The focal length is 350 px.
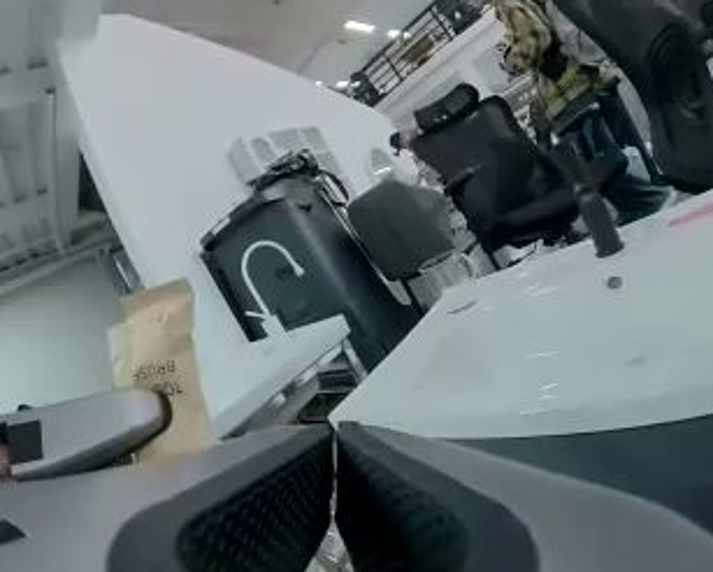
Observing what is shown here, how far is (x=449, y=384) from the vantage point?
42.6 centimetres

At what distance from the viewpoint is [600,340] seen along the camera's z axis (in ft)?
1.049

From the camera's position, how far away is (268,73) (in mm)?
3142

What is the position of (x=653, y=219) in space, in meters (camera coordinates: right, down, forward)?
(0.472, -0.094, 0.460)

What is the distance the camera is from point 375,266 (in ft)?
5.178

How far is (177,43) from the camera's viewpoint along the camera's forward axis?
8.166 feet

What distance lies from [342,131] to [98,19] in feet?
8.808

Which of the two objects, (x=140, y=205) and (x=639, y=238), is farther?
(x=140, y=205)

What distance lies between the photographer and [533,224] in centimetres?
98.3

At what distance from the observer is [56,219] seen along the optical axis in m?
2.752

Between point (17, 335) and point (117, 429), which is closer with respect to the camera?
point (117, 429)

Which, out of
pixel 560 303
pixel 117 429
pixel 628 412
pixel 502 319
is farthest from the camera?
pixel 502 319

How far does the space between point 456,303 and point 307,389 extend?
53.2cm

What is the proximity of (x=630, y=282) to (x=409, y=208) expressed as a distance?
992 millimetres

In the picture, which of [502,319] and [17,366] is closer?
[502,319]

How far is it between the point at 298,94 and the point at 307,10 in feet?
12.057

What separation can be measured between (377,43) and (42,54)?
5814 millimetres

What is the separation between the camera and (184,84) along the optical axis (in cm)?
239.4

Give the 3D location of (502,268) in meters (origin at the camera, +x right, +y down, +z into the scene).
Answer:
(0.710, -0.077, 1.642)

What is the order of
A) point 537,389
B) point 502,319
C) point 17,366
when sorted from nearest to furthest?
point 537,389 → point 502,319 → point 17,366

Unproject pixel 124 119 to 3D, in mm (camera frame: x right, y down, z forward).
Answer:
(-1123, -788, 1378)

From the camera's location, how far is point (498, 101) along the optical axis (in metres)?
1.479

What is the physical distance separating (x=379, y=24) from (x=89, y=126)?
6024 millimetres
